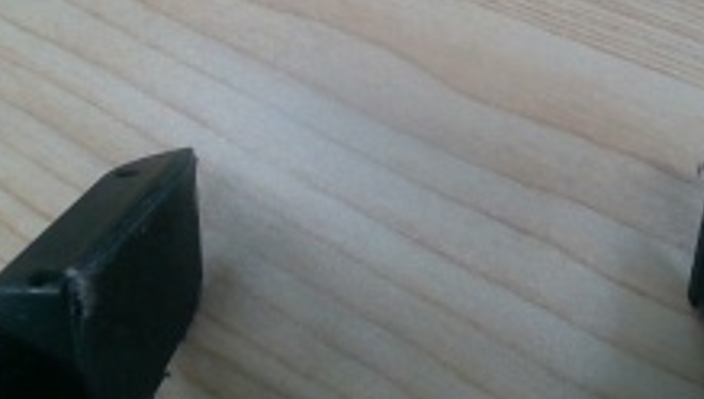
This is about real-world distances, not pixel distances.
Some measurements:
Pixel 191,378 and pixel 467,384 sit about 5.2 centimetres from each other.
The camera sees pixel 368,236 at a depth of 14.1 centimetres.
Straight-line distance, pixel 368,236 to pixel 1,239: 7.7 centimetres.
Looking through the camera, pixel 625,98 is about 14.8 centimetres away.
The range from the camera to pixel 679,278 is 13.3 centimetres.
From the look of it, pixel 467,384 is 13.0 centimetres from the camera.
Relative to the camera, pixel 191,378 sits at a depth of 13.5 centimetres.
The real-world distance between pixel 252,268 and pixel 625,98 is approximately 8.7 centimetres.
